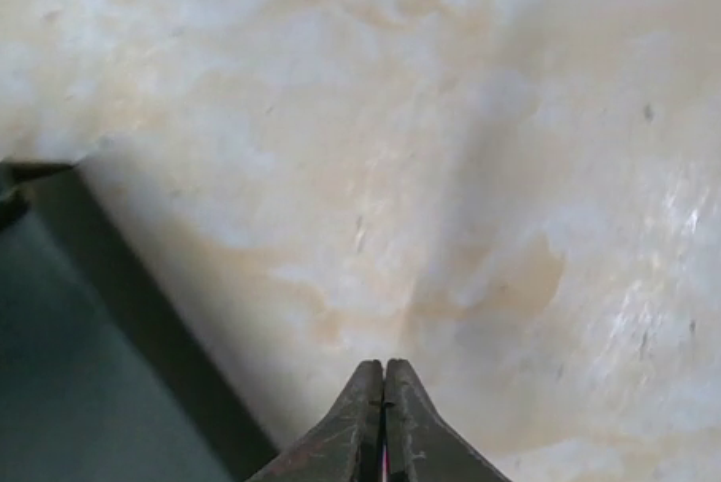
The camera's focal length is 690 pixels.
lateral move to align with the black matte cardboard box blank at pixel (13, 349):
Left by 9.4 centimetres
forward reach from fingertips to the black matte cardboard box blank at pixel (13, 349):
1.7 centimetres
